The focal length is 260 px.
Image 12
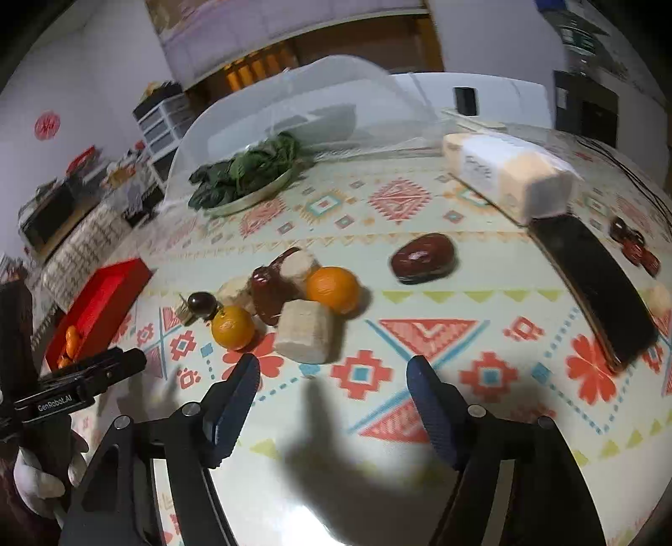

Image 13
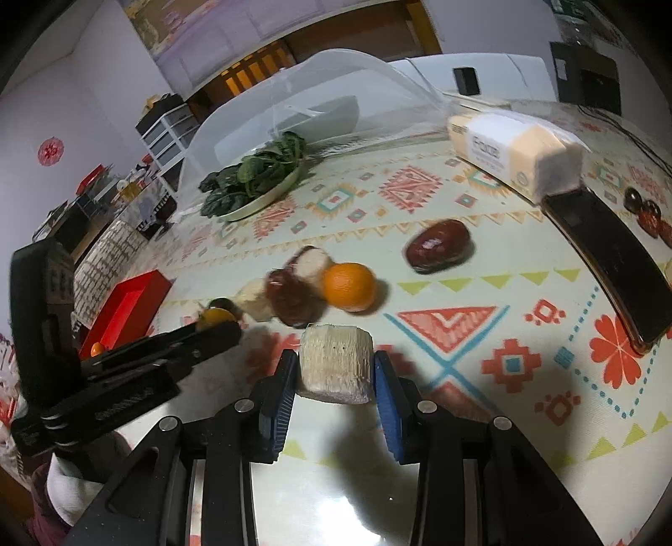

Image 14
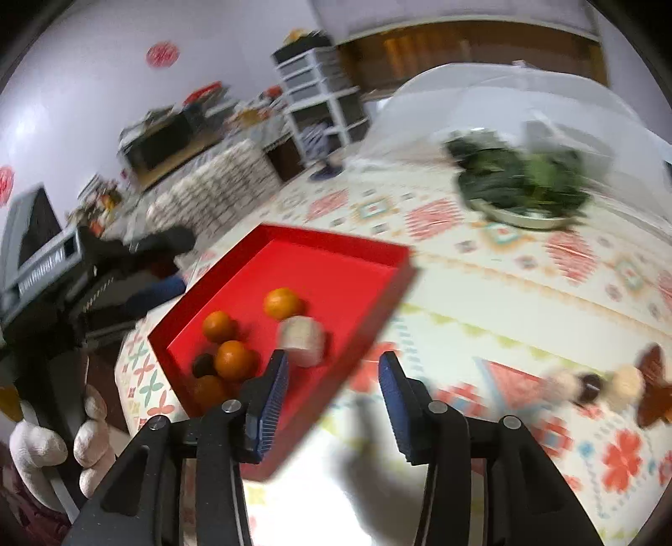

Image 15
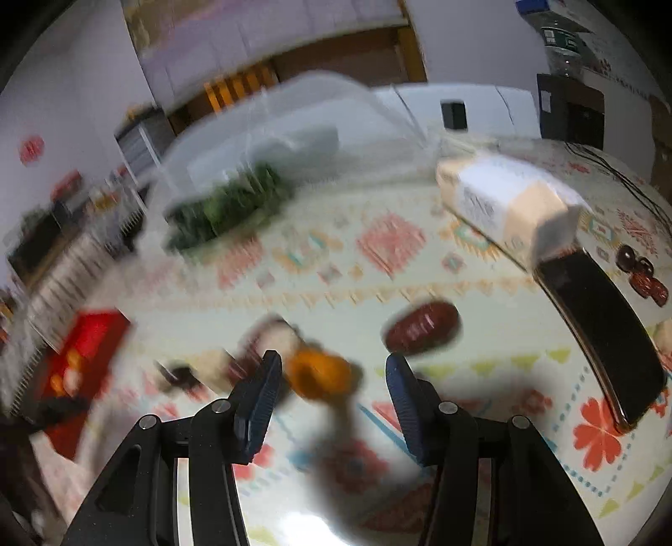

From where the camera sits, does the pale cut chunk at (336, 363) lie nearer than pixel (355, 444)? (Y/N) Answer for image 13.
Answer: Y
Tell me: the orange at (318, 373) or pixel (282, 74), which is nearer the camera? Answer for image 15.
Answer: the orange at (318, 373)
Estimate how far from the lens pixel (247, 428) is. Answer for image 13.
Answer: 2.7 in
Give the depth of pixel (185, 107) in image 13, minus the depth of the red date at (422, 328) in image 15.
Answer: 39.7 in
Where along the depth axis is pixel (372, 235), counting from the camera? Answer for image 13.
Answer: 9.1 in
